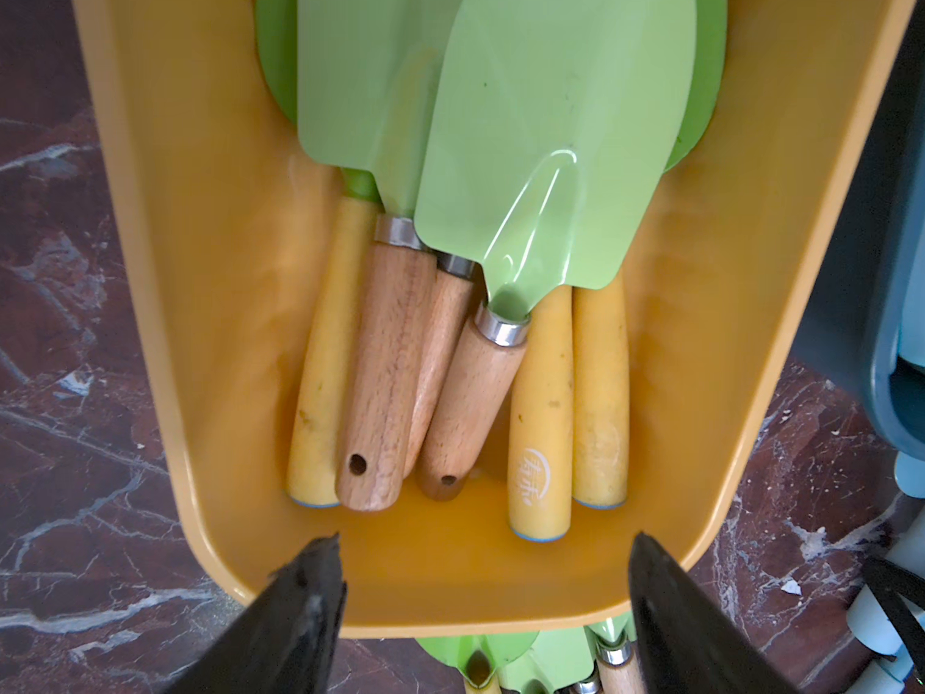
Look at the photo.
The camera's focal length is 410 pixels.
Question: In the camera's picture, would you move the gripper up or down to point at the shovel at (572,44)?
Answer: Up

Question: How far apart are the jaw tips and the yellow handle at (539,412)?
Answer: About 5.8cm

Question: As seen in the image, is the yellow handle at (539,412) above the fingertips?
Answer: Yes

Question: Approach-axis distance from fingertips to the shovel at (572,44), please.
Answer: About 6.5cm

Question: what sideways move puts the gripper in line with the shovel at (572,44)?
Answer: 2.3cm right

